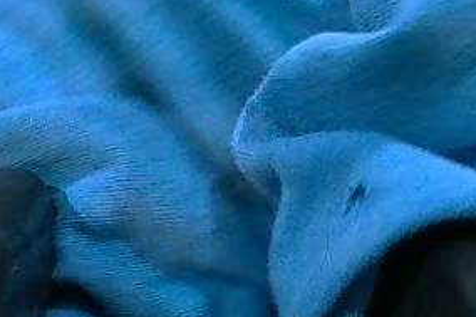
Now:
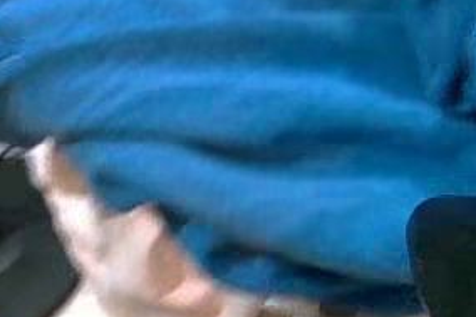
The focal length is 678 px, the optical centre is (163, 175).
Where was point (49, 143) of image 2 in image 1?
out of view
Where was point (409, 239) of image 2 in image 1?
on the gripper
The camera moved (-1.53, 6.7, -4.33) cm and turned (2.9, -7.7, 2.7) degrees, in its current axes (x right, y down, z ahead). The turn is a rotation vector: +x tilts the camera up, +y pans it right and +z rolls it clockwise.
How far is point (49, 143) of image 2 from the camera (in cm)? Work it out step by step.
Match in image 1: out of view, so can't triangulate
Depth ≈ 18.4 cm
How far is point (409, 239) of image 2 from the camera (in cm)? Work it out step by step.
Match in image 1: it moves with the camera, so can't triangulate
Depth ≈ 10.3 cm
